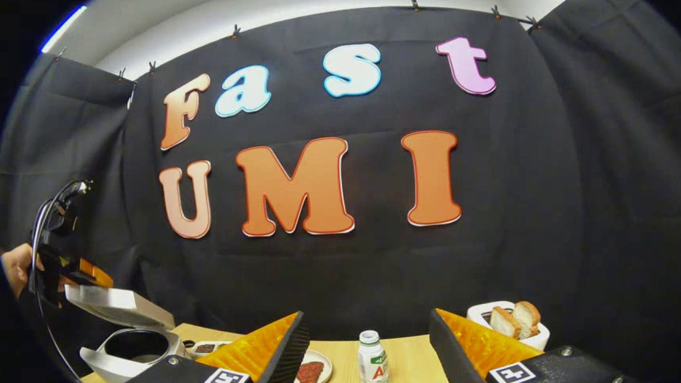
Operator: Tell me the distance between the camera and the spot at [429, 54]. Roughly is fine.
Robot: 70 centimetres
Operator: How far back from the lens is the spot at [468, 200]? Roughly is fine.
Robot: 66 centimetres
Operator: Quick one: depth of the spot at [180, 185]? Roughly is fine.
Robot: 80 centimetres
Operator: How far away does the spot at [278, 38] sit from the point where this was shot? Roughly is fine.
Robot: 79 centimetres
Operator: Measure the straight-line distance from the spot at [148, 221] to the spot at [468, 200]. Roughly is fine.
Robot: 111 centimetres
Operator: Measure the spot at [233, 215] to the spot at [429, 54], straight line. Roughly is fine.
Robot: 89 centimetres
